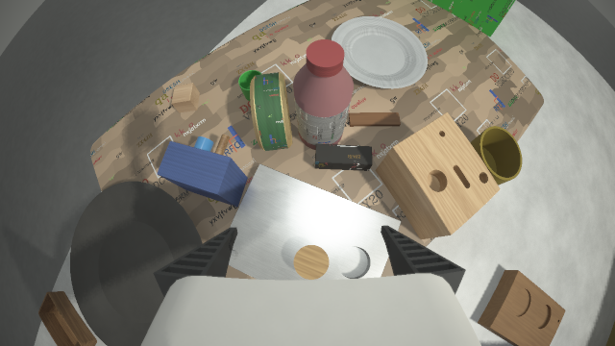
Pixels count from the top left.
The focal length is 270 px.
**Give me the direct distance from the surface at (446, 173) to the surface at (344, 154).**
About 112 mm

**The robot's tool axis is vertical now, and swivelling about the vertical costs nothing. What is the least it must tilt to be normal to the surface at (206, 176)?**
About 0°

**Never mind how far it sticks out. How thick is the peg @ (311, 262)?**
About 34 mm

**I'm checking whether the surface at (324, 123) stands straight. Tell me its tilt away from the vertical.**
About 0°

